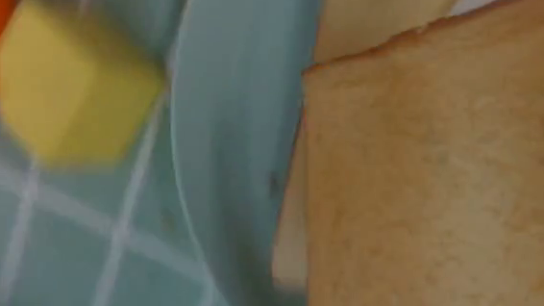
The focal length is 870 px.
<question>Tell me how far into the scene the spot at (114, 14) sits, measured from the camera.
(a) 0.163 m
(b) 0.087 m
(c) 0.308 m
(d) 0.046 m</question>
<answer>(c) 0.308 m</answer>
<question>Compute the depth of the top toast slice near (530, 199) in camera coordinates.
(a) 0.132 m
(b) 0.263 m</question>
<answer>(a) 0.132 m</answer>
<question>At what distance from the camera does the spot at (30, 20) appear?
(a) 0.071 m
(b) 0.140 m
(c) 0.278 m</question>
<answer>(c) 0.278 m</answer>
<question>What is the direct line distance between the spot at (492, 108) and the top toast slice near (530, 199)?
(a) 0.069 m
(b) 0.044 m
(c) 0.028 m
(d) 0.018 m</question>
<answer>(d) 0.018 m</answer>
<question>Distance of the spot at (413, 245) from the lens?
(a) 0.077 m
(b) 0.339 m
(c) 0.161 m</question>
<answer>(c) 0.161 m</answer>
<question>Depth reading at the spot at (492, 108)?
(a) 0.235 m
(b) 0.141 m
(c) 0.651 m
(d) 0.391 m</question>
<answer>(b) 0.141 m</answer>
<question>For this image, determine the depth of the spot at (507, 161).
(a) 0.138 m
(b) 0.015 m
(c) 0.066 m
(d) 0.032 m</question>
<answer>(a) 0.138 m</answer>
